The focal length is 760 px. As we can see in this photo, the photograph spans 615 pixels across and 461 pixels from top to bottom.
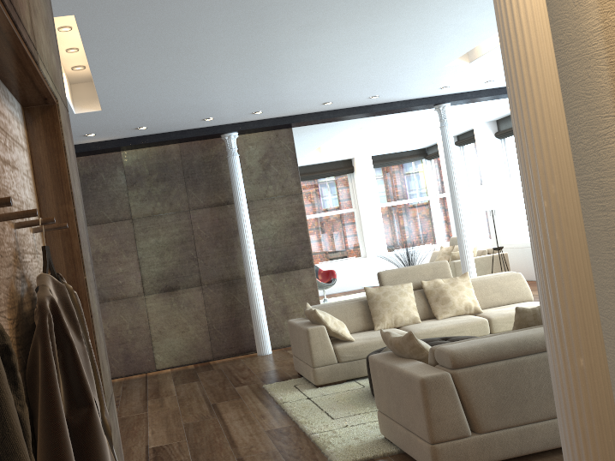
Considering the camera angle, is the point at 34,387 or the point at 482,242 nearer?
the point at 34,387

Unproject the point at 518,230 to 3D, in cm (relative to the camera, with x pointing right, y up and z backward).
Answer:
(395, 1, -1449)

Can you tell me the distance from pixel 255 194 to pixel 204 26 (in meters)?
4.97

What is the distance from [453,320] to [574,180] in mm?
5197

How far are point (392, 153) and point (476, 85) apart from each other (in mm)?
8036

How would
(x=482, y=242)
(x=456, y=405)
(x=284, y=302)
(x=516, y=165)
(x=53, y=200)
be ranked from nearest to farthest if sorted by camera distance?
(x=53, y=200) < (x=456, y=405) < (x=284, y=302) < (x=516, y=165) < (x=482, y=242)

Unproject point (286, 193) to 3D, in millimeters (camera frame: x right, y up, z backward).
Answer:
(-285, 501, -10218)

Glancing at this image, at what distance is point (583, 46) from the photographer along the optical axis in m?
2.69

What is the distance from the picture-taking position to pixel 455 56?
784 cm

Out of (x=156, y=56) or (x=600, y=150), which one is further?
(x=156, y=56)

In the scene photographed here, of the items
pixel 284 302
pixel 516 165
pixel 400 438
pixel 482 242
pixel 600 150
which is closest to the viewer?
pixel 600 150

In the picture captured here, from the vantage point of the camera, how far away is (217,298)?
997cm

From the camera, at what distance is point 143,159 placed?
9.83 meters

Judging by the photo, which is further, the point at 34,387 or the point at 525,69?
the point at 525,69

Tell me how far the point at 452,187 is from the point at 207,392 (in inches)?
181

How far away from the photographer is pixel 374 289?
7869mm

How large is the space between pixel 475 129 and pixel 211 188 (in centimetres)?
673

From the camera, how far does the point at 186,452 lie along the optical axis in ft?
18.3

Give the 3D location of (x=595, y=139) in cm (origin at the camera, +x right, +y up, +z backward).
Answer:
(100, 32, -270)

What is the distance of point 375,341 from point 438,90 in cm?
399

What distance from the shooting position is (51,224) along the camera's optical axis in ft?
6.79

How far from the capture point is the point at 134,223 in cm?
978

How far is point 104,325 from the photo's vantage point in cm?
965
